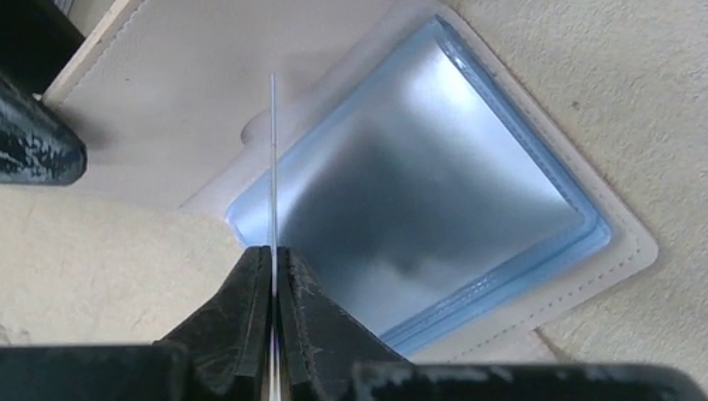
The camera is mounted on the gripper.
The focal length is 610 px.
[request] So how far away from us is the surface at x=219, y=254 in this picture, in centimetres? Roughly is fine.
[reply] Depth: 22 centimetres.
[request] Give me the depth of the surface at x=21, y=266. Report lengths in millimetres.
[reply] Roughly 276 millimetres.
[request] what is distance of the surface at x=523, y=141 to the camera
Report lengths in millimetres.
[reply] Its depth is about 156 millimetres.
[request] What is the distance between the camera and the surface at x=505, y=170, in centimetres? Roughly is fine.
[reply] Somewhere near 16 centimetres.
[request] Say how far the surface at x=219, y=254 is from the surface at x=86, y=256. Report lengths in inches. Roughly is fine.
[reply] Close to 3 inches.
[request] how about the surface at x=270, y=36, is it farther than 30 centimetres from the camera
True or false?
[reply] false
